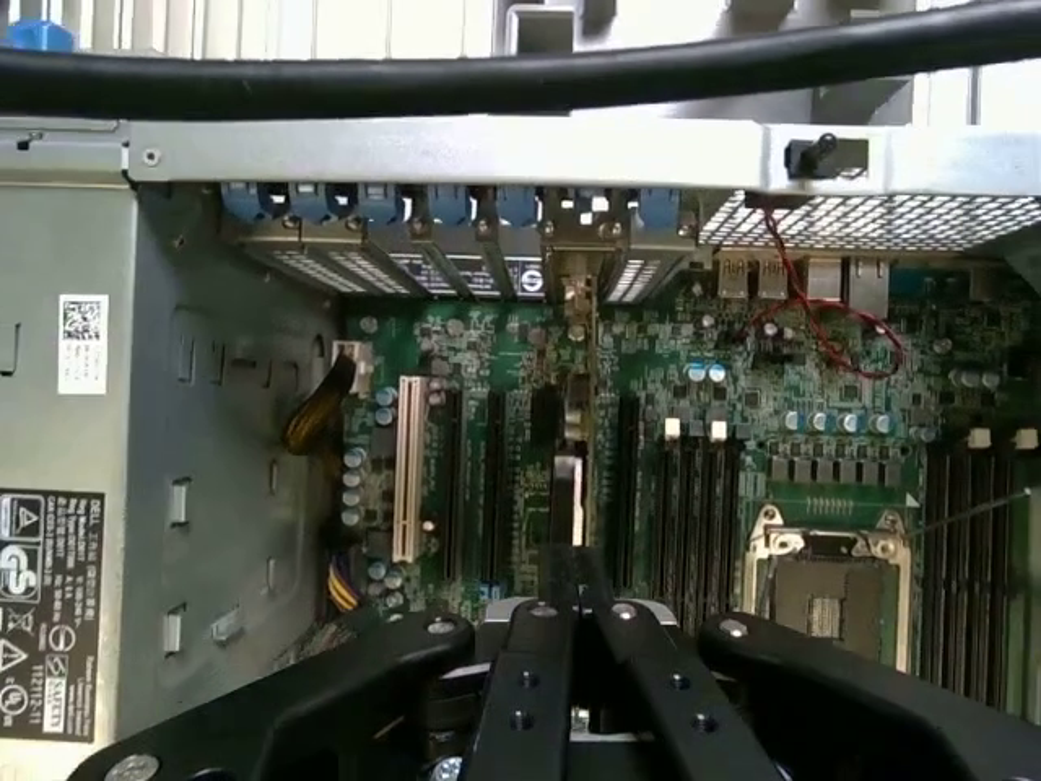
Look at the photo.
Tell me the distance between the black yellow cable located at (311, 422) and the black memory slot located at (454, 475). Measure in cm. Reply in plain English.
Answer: 8.3 cm or so.
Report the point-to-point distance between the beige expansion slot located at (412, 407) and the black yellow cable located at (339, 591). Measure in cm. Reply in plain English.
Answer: roughly 8.6 cm
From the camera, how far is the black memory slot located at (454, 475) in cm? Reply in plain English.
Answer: The black memory slot located at (454, 475) sits about 30.4 cm away.
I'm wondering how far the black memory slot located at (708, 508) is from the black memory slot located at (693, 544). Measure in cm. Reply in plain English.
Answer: Estimated: 1.8 cm.
